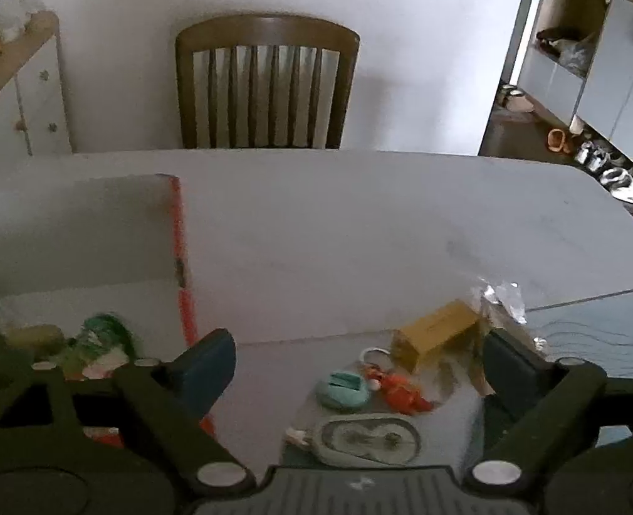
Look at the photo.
<question>Locate a yellow box and estimate the distance from the camera (inches).</question>
<answer>(435,332), 13.9 in</answer>
<question>Compute the depth of the mint case in camera coordinates. Measure in inches.</question>
<answer>It's roughly 12.7 in from the lens.</answer>
<question>From the camera's point of view, which is nearer: pixel (200,230) or pixel (600,140)?</question>
<answer>pixel (200,230)</answer>
<question>Can the camera see the orange toy right now? Yes or no?</question>
<answer>Yes</answer>
<question>Checking: how far is pixel (371,226) from my camera right now? Measure in inches.</question>
<answer>That's 19.4 in.</answer>
<question>Find the distance between the oval grey case located at (369,441) and the camera. Measure in inches.</question>
<answer>The camera is 11.8 in from the oval grey case located at (369,441).</answer>
